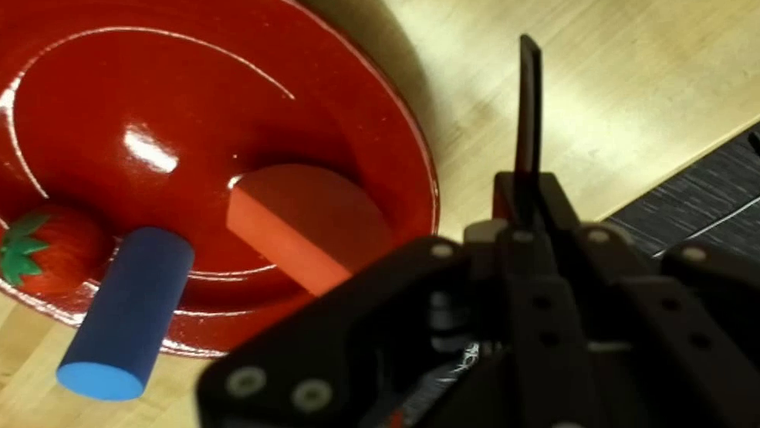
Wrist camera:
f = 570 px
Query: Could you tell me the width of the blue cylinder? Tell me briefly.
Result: It measures about 3.9 cm.
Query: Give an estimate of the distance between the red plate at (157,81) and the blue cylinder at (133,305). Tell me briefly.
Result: Roughly 11.1 cm.
